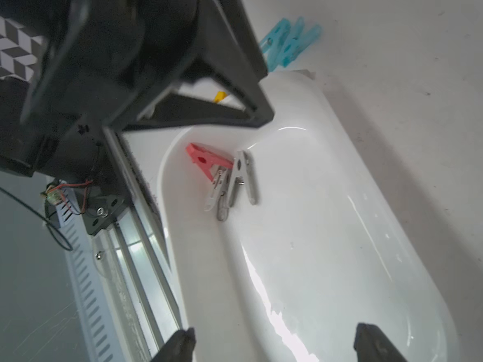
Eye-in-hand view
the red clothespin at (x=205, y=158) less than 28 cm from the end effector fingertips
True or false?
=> true
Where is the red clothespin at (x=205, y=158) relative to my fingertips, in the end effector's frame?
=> left: 5.0 cm, down: 2.4 cm, forward: 19.6 cm
